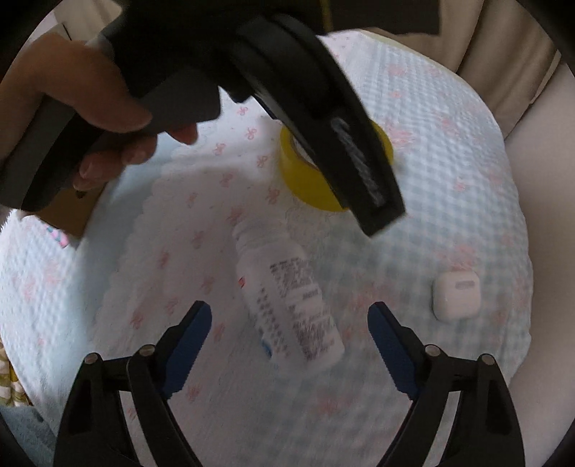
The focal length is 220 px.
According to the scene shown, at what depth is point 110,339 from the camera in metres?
0.139

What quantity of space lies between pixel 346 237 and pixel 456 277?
104 millimetres

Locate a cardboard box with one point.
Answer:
[68, 215]

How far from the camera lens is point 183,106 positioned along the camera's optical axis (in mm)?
64

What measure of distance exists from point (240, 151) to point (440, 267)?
215mm

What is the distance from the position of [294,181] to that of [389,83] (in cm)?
25.1

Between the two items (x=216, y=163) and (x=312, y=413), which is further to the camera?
(x=216, y=163)

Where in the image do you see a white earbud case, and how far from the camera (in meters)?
(456,294), 0.140 meters

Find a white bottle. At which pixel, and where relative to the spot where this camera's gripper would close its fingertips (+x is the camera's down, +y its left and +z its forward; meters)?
(287,298), offset (-0.008, 0.001, -0.014)

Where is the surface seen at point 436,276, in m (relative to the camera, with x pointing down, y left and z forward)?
(0.028, -0.129, 0.160)

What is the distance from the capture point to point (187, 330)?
0.080 m

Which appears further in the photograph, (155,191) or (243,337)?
(155,191)

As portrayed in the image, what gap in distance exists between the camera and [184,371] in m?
0.068

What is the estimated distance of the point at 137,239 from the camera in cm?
16.9

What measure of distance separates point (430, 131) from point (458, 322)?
0.744 feet

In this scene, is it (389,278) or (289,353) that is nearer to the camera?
(289,353)

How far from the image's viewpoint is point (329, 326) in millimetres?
116

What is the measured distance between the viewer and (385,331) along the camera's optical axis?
8.3cm

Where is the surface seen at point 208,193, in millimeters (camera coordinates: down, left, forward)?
(-45, 70, 182)

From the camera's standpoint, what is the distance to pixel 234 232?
0.160 metres
